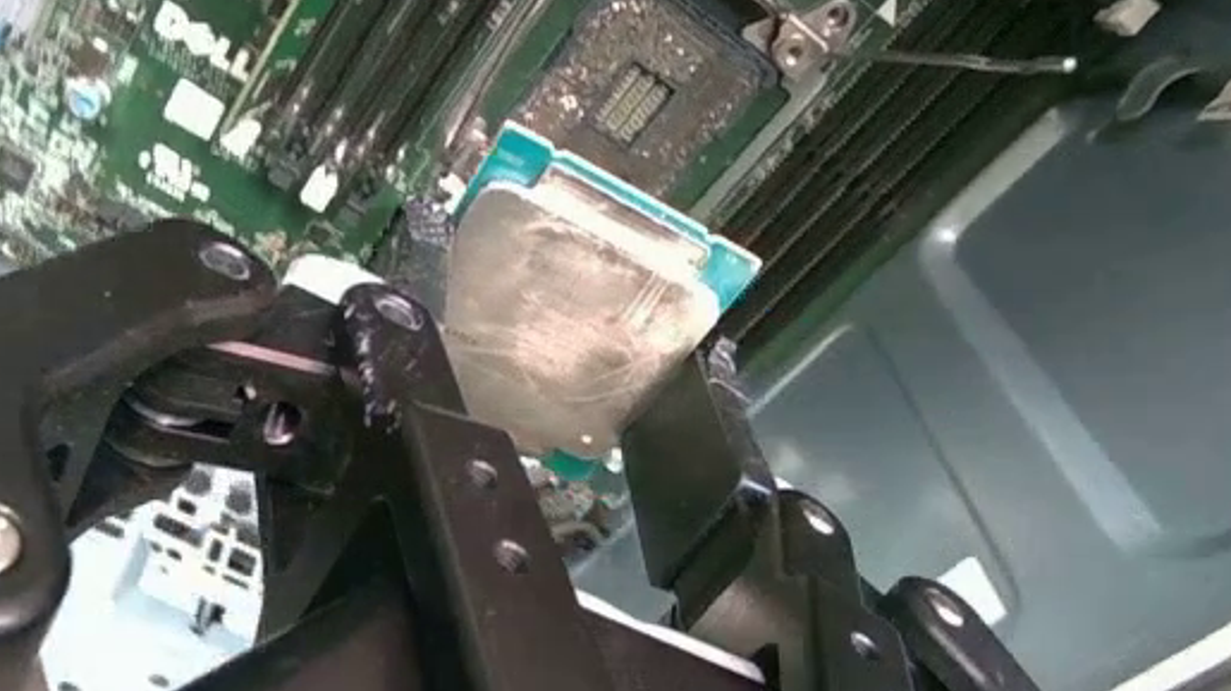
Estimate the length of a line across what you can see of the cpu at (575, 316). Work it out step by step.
Real size ≈ 3.9 cm
Edges: (450, 244), (668, 369)
Size in pixels = √((668 − 450)² + (369 − 244)²) = 251 px
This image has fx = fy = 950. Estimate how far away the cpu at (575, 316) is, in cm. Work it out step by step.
Distance from the camera = focal length × real size / size in pixels = 950 × 3.9 / 251 = 14.8 cm
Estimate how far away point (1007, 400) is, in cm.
21.8
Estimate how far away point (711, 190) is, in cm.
26.2
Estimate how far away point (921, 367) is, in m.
0.246
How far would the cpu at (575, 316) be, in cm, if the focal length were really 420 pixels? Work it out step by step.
Distance from the camera = focal length × real size / size in pixels = 420 × 3.9 / 251 = 6.5 cm
